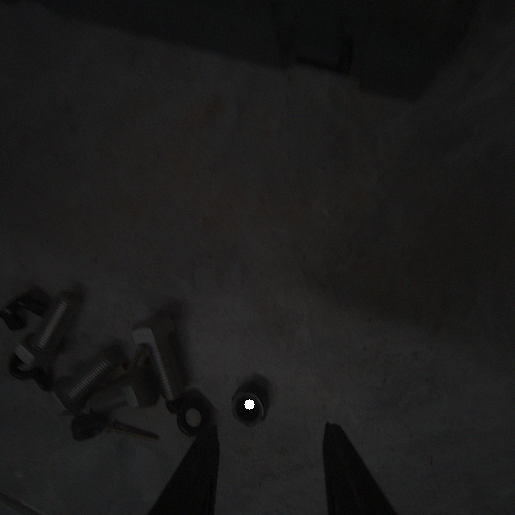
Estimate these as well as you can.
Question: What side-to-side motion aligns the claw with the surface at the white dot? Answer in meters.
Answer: left by 0.012

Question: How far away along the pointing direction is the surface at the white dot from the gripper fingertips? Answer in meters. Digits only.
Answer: 0.066

